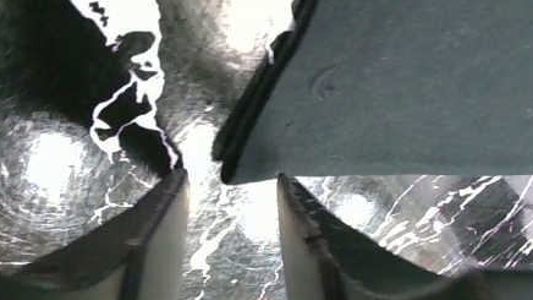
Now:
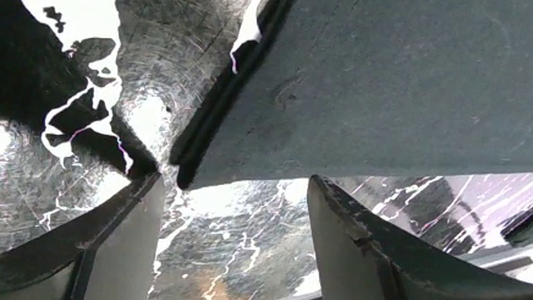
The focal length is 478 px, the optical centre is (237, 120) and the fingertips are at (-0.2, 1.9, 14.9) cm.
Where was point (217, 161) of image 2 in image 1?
[258, 156]
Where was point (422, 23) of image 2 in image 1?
[461, 8]
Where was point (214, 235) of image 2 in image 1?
[262, 238]
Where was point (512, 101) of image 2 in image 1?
out of view
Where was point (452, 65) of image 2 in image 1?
[499, 52]
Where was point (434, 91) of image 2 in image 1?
[481, 81]
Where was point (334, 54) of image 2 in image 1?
[370, 41]
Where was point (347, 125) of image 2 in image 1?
[390, 118]
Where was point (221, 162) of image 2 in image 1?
[262, 156]
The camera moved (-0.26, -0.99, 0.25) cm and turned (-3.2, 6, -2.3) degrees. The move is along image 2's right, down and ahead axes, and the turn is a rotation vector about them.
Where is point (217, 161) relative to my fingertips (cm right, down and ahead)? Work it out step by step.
Same point in image 1: (258, 156)
Lens distortion: small
Without the rotation = (258, 156) rotated by (3.2, -6, 2.3) degrees = (207, 129)
Shift in y = 129 - 161 = -32 px
Pixels from centre = 129 - 120 = 9 px
Depth = (focal length × move down - pixels from centre × move ahead) / shift = (478 × (-0.99) - 9 × 0.25) / (-32) = (-473.22 - 2.25) / (-32) = -475.47 / (-32) = 14.9 cm
Right of the camera = (x - centre x) × depth / focal length = (217 - 237) × 14.9 / 478 = -0.6 cm
Down from the camera = (y - centre y) × depth / focal length = (161 - 120) × 14.9 / 478 = 1.3 cm
From the fingertips = (right, down, depth) - fingertips = (-0.6, 1.3, 14.9) - (-0.2, 1.9, 14.9) = (-0.4, -0.6, 0.0) cm
Between the fingers? yes
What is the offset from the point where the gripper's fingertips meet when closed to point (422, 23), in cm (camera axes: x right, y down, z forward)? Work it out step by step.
Same point in image 1: (461, 8)
Lens distortion: small
Without the rotation = (461, 8) rotated by (3.2, -6, 2.3) degrees = (410, -7)
Shift in y = -7 - 23 = -30 px
Pixels from centre = -7 - 120 = -127 px
Depth = (focal length × move down - pixels from centre × move ahead) / shift = (478 × (-0.99) - (-127) × 0.25) / (-30) = (-473.22 - (-31.75)) / (-30) = -441.47 / (-30) = 14.7 cm
Right of the camera = (x - centre x) × depth / focal length = (422 - 237) × 14.7 / 478 = 5.7 cm
Down from the camera = (y - centre y) × depth / focal length = (23 - 120) × 14.7 / 478 = -3.0 cm
From the fingertips = (right, down, depth) - fingertips = (5.7, -3.0, 14.7) - (-0.2, 1.9, 14.9) = (5.9, -4.9, -0.2) cm
Between the fingers? no
